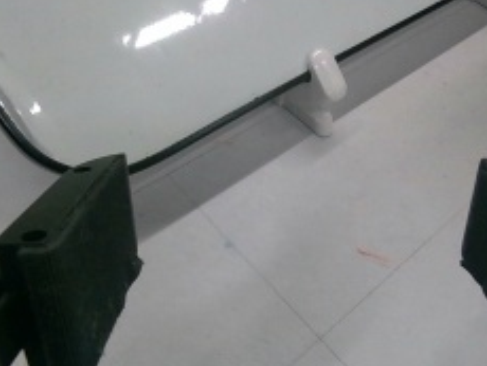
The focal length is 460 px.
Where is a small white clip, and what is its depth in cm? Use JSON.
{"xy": [308, 100], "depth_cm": 20.6}
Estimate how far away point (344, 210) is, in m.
0.20
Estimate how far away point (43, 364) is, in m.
0.08
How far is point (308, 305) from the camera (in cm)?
17.1
